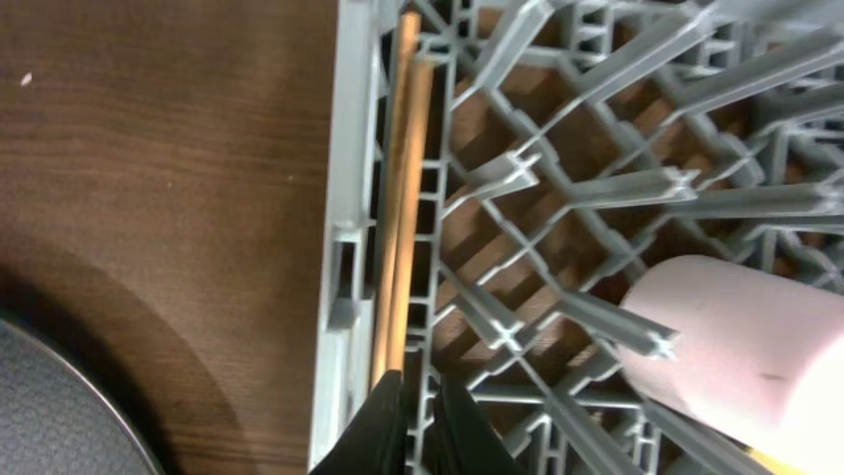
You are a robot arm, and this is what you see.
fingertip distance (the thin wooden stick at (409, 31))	170 mm
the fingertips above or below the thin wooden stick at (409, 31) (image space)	below
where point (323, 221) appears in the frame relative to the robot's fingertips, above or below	above
